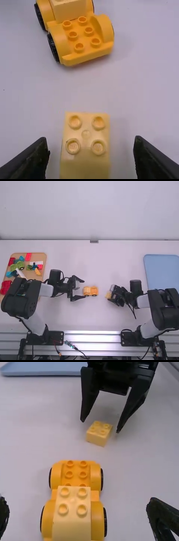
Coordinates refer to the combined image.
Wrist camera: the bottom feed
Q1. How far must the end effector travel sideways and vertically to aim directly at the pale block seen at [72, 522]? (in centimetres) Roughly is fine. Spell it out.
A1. Zero centimetres to the left, three centimetres down.

